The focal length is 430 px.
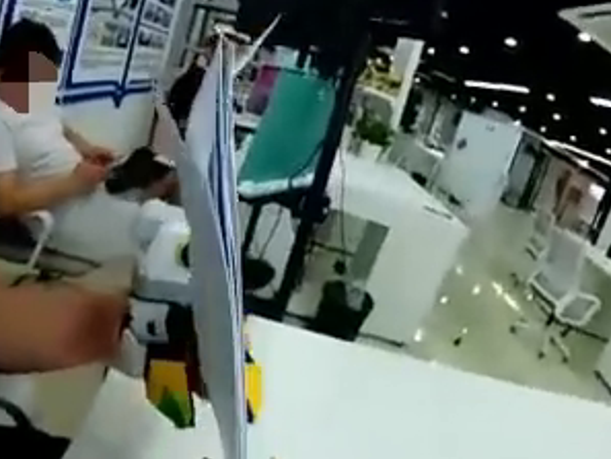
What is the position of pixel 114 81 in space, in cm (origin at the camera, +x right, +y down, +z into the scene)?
(-145.2, -120.7, 303.8)

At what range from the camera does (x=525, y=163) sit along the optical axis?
18.675 ft

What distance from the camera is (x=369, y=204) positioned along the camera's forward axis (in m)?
2.107

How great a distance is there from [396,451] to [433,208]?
1.840 meters

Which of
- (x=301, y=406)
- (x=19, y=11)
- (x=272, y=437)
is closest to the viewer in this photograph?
(x=272, y=437)

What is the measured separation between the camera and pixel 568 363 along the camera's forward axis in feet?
10.022

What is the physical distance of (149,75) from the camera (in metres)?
3.800

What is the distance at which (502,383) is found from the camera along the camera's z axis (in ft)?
2.507

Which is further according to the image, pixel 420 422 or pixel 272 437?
pixel 420 422

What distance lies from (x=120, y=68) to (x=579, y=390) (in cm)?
436.5

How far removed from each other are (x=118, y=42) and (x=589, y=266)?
4.198 meters

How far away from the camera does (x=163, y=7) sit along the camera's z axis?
356.7 centimetres

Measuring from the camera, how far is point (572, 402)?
78.2 centimetres

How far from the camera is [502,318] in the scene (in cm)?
349.4

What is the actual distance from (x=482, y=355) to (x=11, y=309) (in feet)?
9.656

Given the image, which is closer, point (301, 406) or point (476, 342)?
point (301, 406)

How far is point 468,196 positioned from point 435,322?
3.096 feet

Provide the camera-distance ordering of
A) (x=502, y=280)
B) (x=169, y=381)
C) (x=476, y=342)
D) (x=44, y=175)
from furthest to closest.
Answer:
(x=502, y=280) → (x=476, y=342) → (x=44, y=175) → (x=169, y=381)

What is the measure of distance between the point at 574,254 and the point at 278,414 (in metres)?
3.217

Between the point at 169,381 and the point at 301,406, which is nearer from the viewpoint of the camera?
the point at 169,381

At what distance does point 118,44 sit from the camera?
2870 mm

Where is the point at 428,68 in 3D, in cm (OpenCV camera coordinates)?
(170.4, -215.6, 540.0)

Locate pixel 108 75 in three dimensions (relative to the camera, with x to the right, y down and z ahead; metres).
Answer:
(-1.423, -1.197, 2.862)
